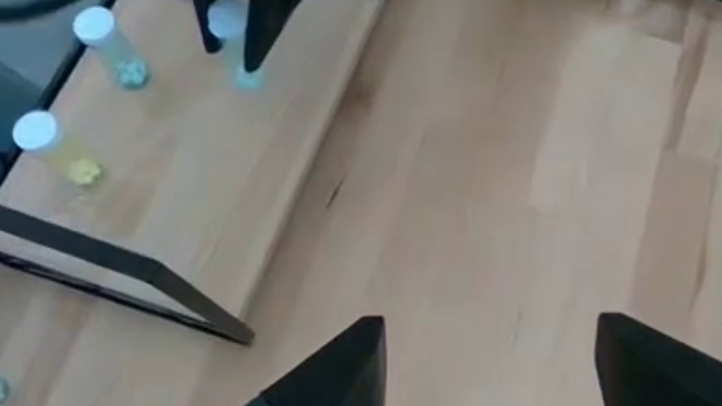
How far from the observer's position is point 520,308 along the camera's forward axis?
43.5 cm

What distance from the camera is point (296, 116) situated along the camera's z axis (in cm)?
46.3

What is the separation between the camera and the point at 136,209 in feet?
1.47

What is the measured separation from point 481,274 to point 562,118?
0.15m

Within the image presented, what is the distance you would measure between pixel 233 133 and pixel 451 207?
17.2 centimetres

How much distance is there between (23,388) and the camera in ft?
1.49

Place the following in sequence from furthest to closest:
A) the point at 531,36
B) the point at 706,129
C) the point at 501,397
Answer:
the point at 531,36, the point at 706,129, the point at 501,397

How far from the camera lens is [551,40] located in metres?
0.52

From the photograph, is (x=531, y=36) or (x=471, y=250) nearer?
(x=471, y=250)

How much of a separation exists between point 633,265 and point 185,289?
1.049ft

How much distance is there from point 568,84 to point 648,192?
0.377 ft

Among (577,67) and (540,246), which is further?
(577,67)

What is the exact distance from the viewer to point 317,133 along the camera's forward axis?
457 mm

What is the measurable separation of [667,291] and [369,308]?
8.86 inches

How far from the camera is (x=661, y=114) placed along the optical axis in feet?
1.58

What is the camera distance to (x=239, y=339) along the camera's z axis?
42.7cm

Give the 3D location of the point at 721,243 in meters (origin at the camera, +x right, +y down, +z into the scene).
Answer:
(0.280, 0.030, 0.436)

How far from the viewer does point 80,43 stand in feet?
1.84

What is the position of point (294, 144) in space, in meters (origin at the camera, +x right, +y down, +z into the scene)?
(-0.046, -0.042, 0.455)

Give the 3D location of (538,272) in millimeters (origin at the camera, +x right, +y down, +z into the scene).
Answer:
(135, 53, 444)

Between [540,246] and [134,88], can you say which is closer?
[540,246]

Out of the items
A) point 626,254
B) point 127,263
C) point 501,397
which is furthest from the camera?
point 626,254

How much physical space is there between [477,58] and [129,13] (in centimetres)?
28.1
